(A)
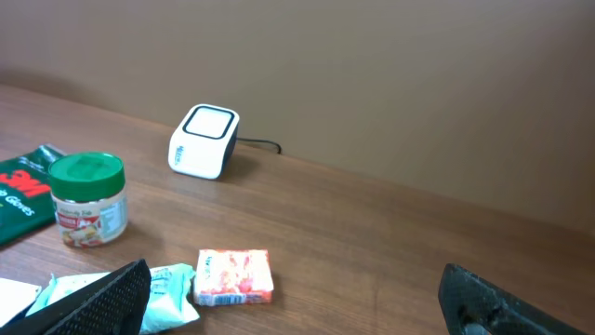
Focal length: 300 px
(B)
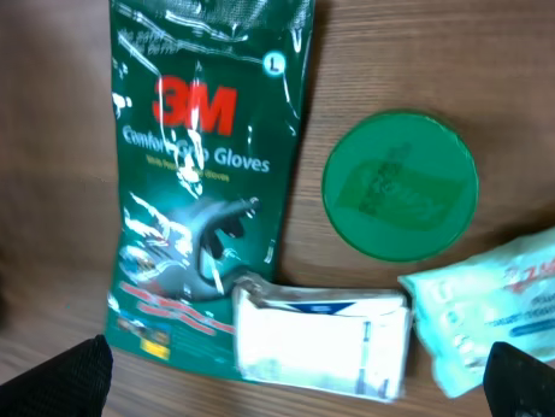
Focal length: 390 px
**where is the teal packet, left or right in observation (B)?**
right

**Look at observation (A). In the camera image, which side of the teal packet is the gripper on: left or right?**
right

